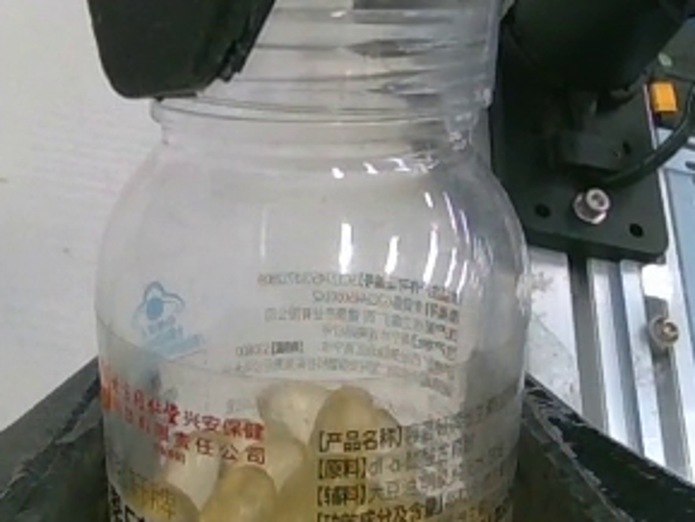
**Depth to the surface at (667, 244), please. Answer in mm. A rough figure will do. Leave out the unit.**
372

**Find the depth of the surface at (126, 104). Answer in mm. A rough figure will do. Leave out the unit.**
334

**Which object lies further away from the lens, the surface at (82, 208) or the surface at (128, 376)?**
surface at (82, 208)

**distance from camera to the surface at (405, 10)? Answer in mm. A rough figure will do. Leave out the unit.**
87

**how far away is the surface at (556, 234) from the camera in this shot
Answer in mm. A rough figure will do. Leave out the unit.**
358

